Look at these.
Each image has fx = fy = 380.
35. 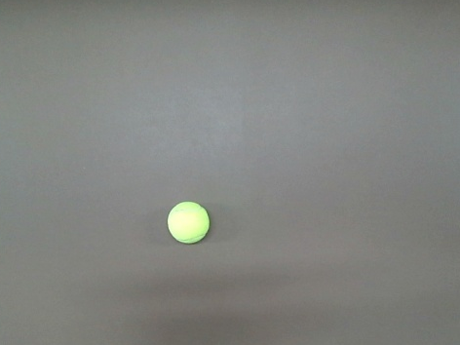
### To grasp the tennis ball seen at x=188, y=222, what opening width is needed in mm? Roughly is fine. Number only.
68

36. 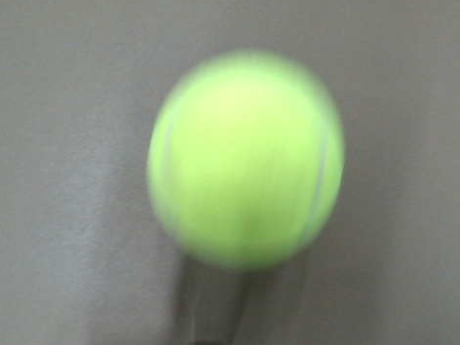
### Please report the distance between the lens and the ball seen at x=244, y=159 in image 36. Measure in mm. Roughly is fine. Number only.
141

